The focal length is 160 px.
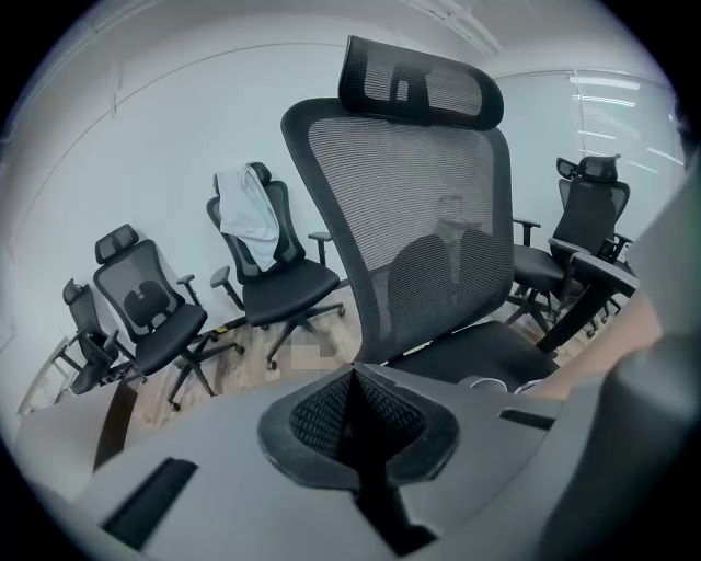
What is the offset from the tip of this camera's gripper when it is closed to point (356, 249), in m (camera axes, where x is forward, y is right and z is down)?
(0.136, 0.001, -0.106)

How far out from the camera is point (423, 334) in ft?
1.095

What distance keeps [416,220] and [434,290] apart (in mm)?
136

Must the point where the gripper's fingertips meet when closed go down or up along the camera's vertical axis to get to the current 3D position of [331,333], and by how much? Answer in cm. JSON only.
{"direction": "down", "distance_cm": 28.0}

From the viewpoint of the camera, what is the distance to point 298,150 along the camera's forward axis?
0.195 metres

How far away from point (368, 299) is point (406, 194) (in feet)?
0.615

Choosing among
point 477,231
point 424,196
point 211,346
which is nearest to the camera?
point 424,196

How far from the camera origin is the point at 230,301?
45.57 inches

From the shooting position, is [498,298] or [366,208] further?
[498,298]

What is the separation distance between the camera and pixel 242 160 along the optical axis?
0.793m

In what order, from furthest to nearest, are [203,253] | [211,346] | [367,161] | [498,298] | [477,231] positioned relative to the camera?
[211,346]
[203,253]
[498,298]
[477,231]
[367,161]

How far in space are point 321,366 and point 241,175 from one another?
1204 millimetres

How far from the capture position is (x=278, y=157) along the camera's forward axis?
2.888 feet

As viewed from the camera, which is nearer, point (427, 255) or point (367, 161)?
point (367, 161)

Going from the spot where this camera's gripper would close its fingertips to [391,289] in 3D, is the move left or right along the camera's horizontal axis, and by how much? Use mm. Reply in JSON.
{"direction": "right", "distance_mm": 61}

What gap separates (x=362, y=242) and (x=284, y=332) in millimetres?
935

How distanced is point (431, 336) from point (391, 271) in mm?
200

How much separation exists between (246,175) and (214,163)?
0.274m

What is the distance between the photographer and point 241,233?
0.819m

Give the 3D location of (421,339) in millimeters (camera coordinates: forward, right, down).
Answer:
(339, 155, 120)

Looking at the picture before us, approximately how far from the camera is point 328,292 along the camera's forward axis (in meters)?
0.814

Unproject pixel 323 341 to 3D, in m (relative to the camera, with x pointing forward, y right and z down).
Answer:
(1.036, -0.174, 0.369)

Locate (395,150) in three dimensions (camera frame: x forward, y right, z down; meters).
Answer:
(0.232, 0.077, -0.227)

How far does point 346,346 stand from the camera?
3.233 ft

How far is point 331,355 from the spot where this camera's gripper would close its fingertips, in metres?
0.924

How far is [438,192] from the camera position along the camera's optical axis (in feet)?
0.849

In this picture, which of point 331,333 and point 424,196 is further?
point 331,333
